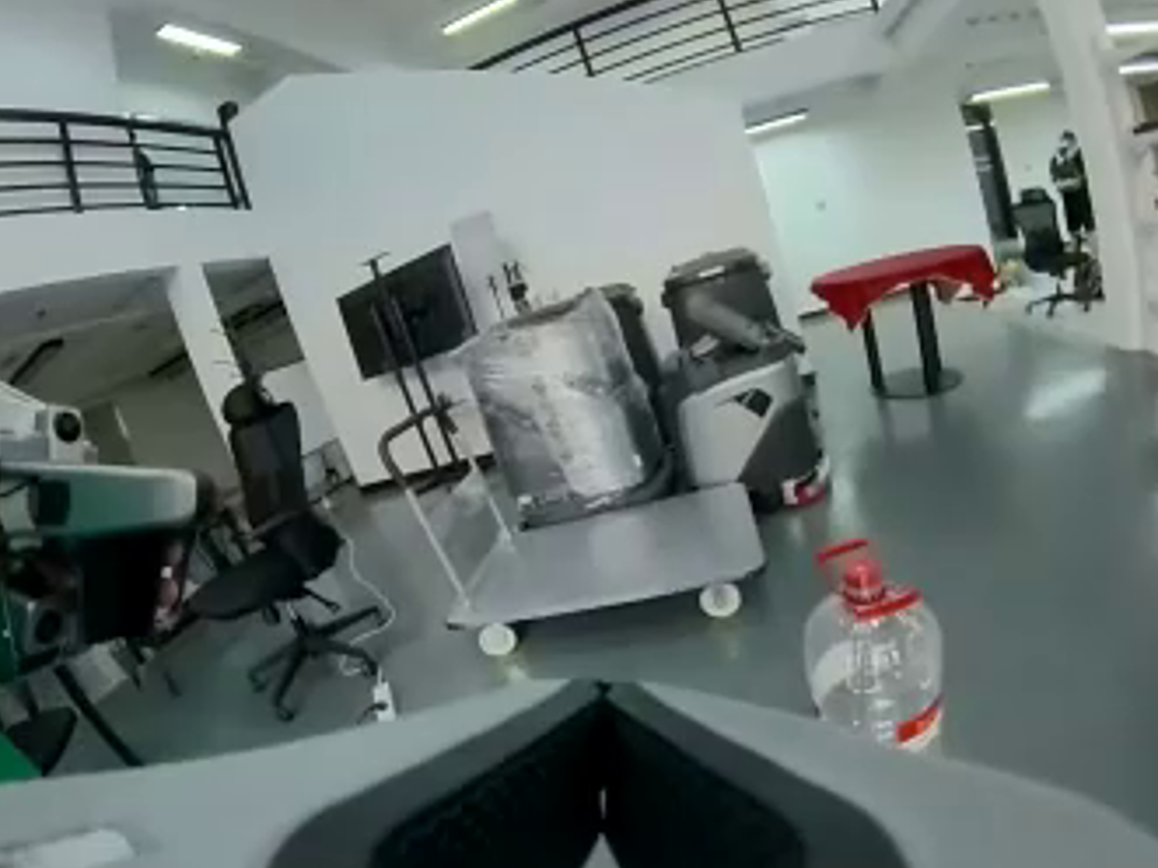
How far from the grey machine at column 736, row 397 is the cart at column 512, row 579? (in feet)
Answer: That's roughly 3.6 ft.
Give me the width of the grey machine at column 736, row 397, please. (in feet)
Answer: Approximately 1.8 ft.
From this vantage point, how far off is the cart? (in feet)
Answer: It's 6.3 ft away.
